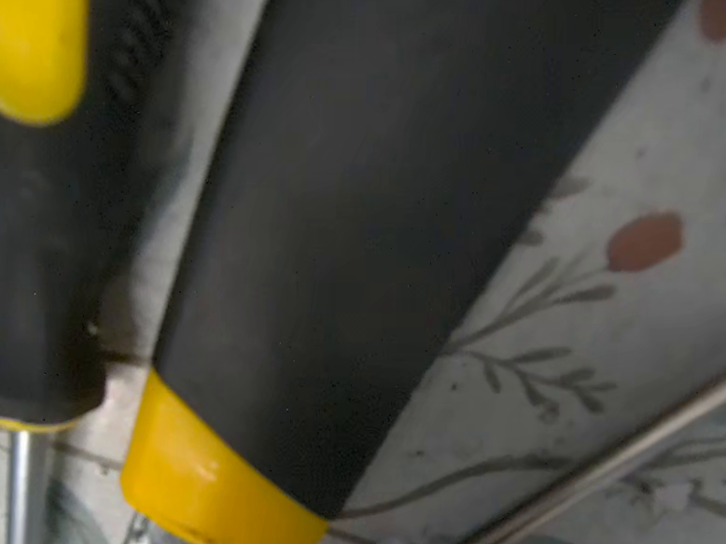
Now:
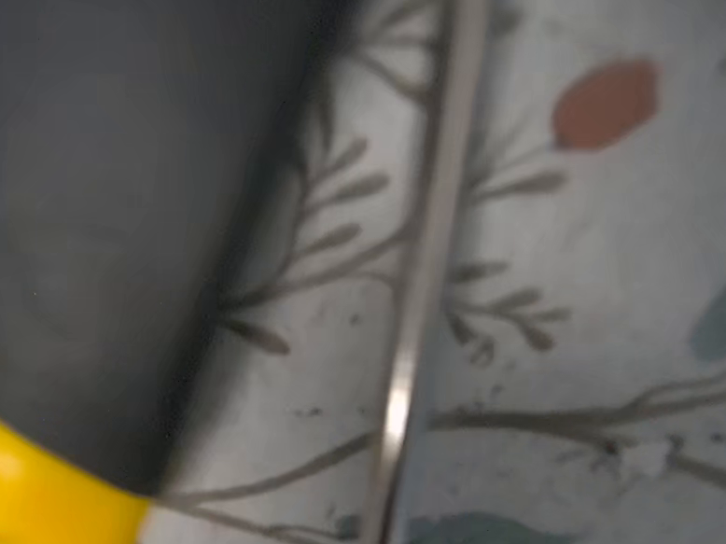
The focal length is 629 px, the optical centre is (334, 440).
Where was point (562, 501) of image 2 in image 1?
[606, 528]
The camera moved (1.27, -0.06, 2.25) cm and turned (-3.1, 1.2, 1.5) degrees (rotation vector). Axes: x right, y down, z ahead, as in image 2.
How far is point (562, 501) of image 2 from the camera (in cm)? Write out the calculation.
In image 1: (606, 528)
Lens distortion: small
Corrected for the turn = (606, 528) rotated by (3.1, -1.2, -1.5) degrees = (591, 486)
Parallax in x = 591 − 562 = 29 px
Pixels from centre = 591 − 334 = 257 px
Depth = (focal length × move right − pixels from centre × move ahead) ÷ parallax = (629 × 1.27 − 257 × 2.25) ÷ 29 = (798.83 − 578.25) ÷ 29 = 220.58 ÷ 29 = 7.6 cm
